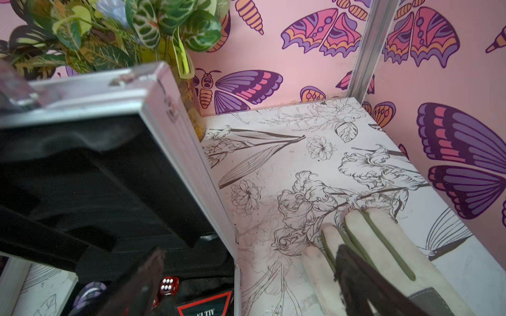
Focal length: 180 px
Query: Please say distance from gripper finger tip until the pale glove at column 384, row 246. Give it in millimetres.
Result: 221 mm
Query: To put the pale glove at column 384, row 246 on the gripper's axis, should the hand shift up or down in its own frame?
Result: down
